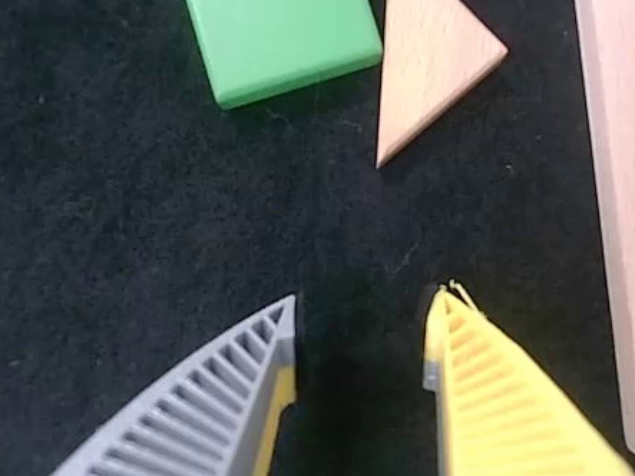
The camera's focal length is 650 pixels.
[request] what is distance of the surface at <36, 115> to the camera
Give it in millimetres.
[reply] 139 mm.
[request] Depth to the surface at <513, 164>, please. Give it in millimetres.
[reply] 135 mm.
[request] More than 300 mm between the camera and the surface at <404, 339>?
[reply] No.
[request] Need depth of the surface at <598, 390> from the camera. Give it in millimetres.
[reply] 132 mm.
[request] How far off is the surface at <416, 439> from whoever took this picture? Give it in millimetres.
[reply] 133 mm.
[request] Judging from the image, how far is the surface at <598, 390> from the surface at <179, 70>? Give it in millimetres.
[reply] 109 mm.
